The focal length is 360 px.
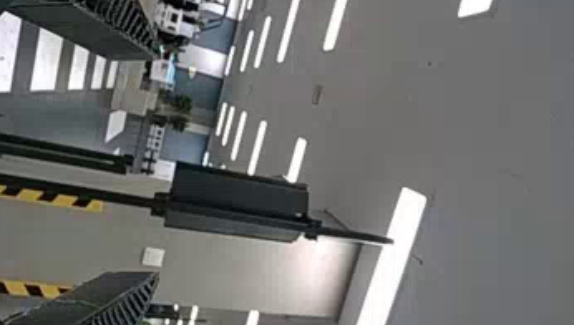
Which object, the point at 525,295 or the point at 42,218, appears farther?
the point at 42,218

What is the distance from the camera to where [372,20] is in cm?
341.3

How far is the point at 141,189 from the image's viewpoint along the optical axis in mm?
2356

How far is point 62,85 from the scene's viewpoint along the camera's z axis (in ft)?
10.88

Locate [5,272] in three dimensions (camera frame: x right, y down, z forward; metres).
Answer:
(-1.653, 0.650, 2.112)

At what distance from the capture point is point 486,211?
1.80 meters

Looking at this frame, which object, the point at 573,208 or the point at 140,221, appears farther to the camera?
the point at 140,221

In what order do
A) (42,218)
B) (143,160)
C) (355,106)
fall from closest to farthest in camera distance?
(42,218)
(355,106)
(143,160)

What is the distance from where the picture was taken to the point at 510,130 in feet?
5.84

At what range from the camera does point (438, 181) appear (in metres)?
2.17

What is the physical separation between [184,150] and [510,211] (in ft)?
33.15

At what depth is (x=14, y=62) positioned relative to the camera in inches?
91.49

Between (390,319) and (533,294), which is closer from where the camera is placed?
(533,294)

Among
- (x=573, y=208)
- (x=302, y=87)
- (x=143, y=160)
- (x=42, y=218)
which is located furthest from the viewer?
(x=143, y=160)

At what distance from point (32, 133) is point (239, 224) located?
219.1 cm

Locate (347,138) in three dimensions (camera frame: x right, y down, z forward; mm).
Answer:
(572, -227, 3395)

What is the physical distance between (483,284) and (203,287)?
1738mm

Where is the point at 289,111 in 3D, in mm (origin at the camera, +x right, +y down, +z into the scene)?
(37, -741, 5275)

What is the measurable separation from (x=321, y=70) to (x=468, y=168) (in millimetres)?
2775

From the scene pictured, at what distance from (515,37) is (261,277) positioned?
2.17 meters

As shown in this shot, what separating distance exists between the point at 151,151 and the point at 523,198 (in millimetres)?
10397

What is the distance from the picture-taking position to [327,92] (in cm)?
409.1

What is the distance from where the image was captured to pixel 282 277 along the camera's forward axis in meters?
2.65
